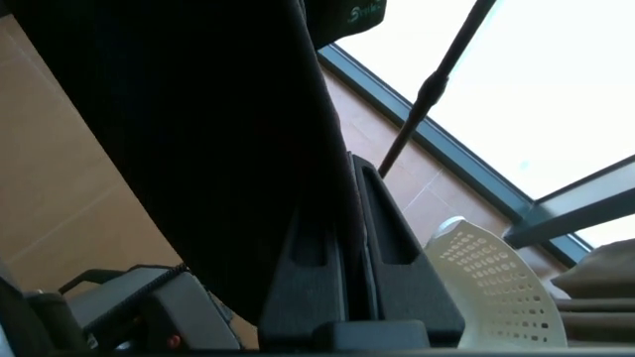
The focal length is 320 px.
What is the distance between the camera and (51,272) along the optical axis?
1.025 m

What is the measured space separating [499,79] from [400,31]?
463 mm

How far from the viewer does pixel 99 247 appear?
1.074 m

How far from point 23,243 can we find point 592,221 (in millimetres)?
1798

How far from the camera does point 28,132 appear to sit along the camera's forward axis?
3.997 ft

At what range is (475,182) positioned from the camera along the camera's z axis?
1335 mm

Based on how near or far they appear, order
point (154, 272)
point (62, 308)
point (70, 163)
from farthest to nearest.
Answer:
point (70, 163) → point (154, 272) → point (62, 308)

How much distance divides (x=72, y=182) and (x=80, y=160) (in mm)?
95

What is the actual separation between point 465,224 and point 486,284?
335mm

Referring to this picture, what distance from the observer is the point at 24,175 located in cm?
114.6

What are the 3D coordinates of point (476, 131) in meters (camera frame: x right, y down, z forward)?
(0.699, -0.212, 1.382)

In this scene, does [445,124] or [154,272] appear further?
[445,124]

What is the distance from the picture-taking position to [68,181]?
1.156 metres

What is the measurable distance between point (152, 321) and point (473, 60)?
4.469 feet

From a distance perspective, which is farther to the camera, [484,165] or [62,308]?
[484,165]

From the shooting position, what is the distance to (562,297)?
1151 millimetres

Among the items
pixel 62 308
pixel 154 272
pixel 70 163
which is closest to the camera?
pixel 62 308

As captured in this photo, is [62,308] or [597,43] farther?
[597,43]

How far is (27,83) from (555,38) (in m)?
1.971

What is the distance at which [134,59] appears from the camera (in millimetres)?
143

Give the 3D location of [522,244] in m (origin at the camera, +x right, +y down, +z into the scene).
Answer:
(0.793, 0.247, 1.217)

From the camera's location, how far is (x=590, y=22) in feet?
2.955

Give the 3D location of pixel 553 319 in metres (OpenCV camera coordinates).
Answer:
(0.624, 0.367, 0.831)
